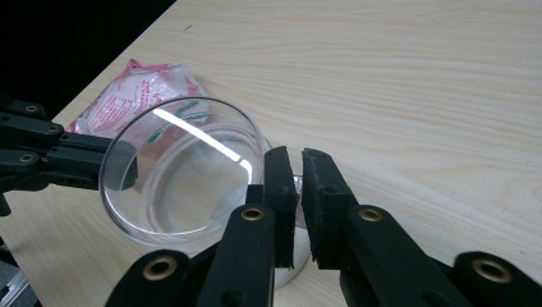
Q: For point 295,273 and point 288,101, whose distance to the camera is larger?
A: Looks like point 288,101.
Q: Does the camera see point 294,132 from a shorter distance than point 536,160? Return a boolean.
A: false
Q: Is point 285,99 less than 700 mm out from the lens? Return a boolean.
A: true
Q: Where along the depth axis is point 90,128, counting from the camera?
A: About 315 mm from the camera.
Q: From where this photo was taken, how far away is point 298,292?
A: I'd say 186 mm.
